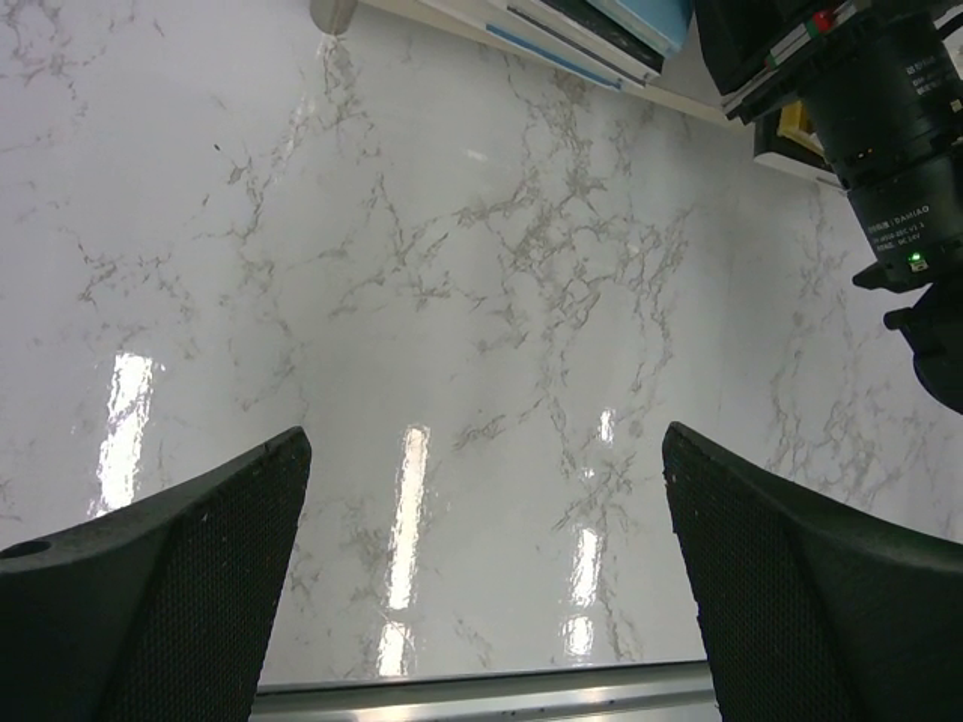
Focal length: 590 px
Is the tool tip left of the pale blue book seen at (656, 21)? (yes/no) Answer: yes
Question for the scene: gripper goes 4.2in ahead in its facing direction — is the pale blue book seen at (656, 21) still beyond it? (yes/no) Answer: yes
